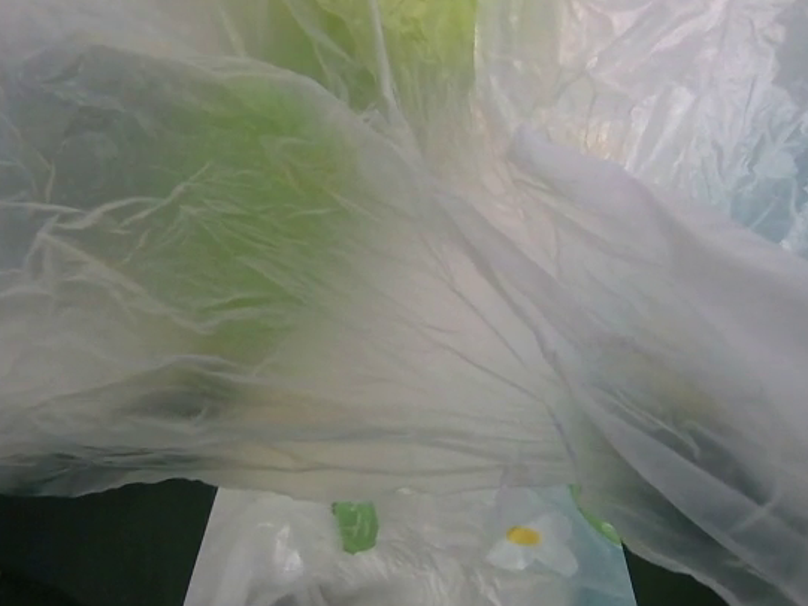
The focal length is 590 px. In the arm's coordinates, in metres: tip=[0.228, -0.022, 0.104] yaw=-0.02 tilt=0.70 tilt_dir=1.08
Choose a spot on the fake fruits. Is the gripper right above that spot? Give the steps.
Fake fruits: pixel (241, 218)
Spot straight below the gripper: (353, 304)
Gap right in the picture ≈ -0.036 m
Gap up in the picture ≈ 0.031 m
Picture right, in the arm's axes = (cos(yaw), sin(yaw)) = (cos(-0.02), sin(-0.02)) = (1.000, -0.020)
Picture up, in the arm's axes = (-sin(yaw), cos(yaw)) = (0.020, 1.000)
Move = gap right × picture right + gap up × picture up = -0.036 × (1.000, -0.020) + 0.031 × (0.020, 1.000) = (-0.035, 0.032) m
Target = tip + move = (0.228, -0.022) + (-0.035, 0.032) = (0.193, 0.010) m
Length of the move = √((-0.035)² + 0.032²) = 0.047 m
Lined up (within 0.02 m)? 0.047 ≥ 0.02, so no
